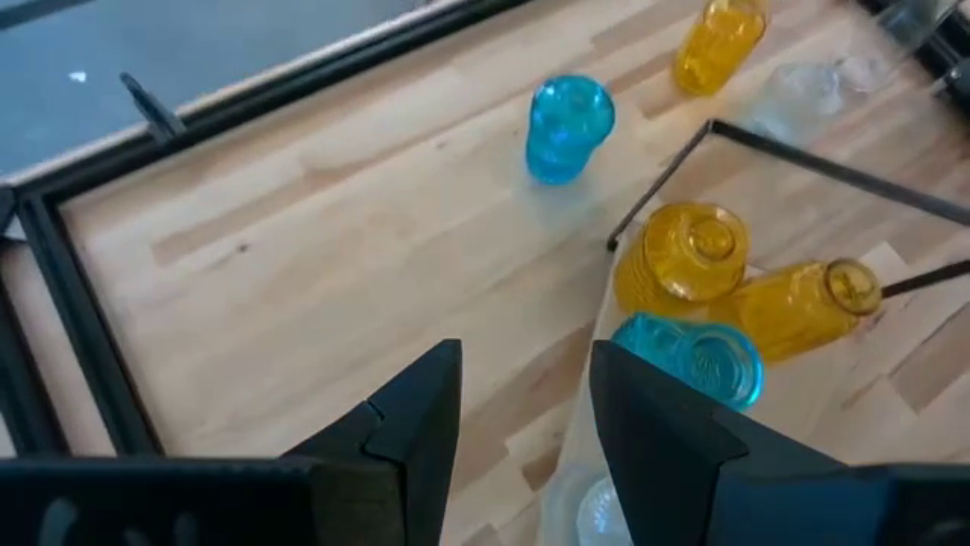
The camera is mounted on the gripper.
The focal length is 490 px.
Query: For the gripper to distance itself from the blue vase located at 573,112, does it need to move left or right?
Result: left
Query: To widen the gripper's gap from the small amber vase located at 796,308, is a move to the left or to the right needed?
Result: left
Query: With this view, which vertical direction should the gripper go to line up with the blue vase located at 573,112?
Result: up
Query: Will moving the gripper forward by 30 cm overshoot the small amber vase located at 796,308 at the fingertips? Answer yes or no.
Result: Yes
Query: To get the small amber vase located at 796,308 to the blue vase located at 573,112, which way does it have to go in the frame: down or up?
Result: up
